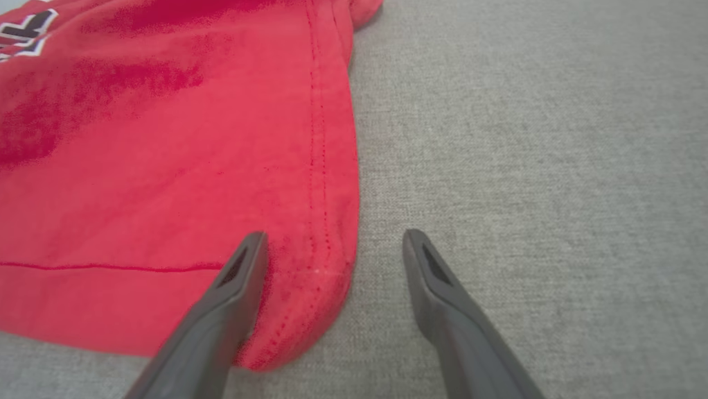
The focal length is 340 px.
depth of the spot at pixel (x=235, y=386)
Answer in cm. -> 9.1 centimetres
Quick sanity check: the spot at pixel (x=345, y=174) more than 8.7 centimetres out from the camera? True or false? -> true
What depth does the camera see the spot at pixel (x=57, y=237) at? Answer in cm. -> 12.9 centimetres
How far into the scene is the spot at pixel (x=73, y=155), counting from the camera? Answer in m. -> 0.159 metres
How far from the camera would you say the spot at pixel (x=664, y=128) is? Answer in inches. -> 5.3 inches
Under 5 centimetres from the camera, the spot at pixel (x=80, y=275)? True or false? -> false
